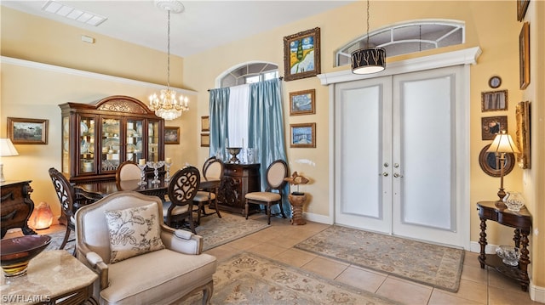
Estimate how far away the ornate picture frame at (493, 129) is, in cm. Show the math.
Endpoints: (481, 127), (507, 127)
True span ≈ 31.8 cm
Span in the image = 507 - 481 = 26 px
Focal length ≈ 280 px
Distance = focal length × true span / span in the image = 280 × 31.8 / 26 = 342.5 cm
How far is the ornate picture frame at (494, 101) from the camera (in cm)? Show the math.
Endpoints: (481, 100), (508, 100)
True span ≈ 32.4 cm
Span in the image = 508 - 481 = 27 px
Distance = focal length × true span / span in the image = 280 × 32.4 / 27 = 336.0 cm
